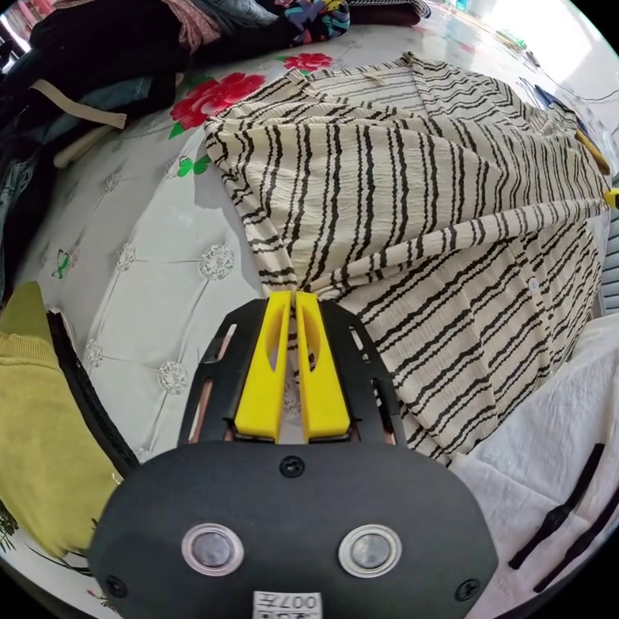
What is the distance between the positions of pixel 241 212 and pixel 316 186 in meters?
0.076

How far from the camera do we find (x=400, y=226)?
0.610 feet

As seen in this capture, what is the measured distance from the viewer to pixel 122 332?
0.190 m

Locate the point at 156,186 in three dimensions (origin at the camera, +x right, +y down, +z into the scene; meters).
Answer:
(-0.186, -0.148, 0.205)

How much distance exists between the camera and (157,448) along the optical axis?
181 millimetres

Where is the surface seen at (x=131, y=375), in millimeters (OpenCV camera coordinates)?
(-190, 75, 187)

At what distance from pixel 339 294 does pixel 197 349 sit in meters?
0.138

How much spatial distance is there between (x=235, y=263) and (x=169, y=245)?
81 millimetres

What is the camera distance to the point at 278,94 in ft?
0.669

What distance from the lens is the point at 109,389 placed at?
0.608 feet

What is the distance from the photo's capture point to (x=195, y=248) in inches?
7.76

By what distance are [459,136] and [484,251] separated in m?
0.144

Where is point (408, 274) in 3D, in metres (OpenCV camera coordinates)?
(0.088, -0.030, 0.187)

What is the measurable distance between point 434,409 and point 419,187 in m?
0.209

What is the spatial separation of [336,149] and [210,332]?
21.9 cm

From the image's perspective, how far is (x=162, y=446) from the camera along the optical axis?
181 mm

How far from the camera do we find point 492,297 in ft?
0.610

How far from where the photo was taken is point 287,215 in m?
0.189
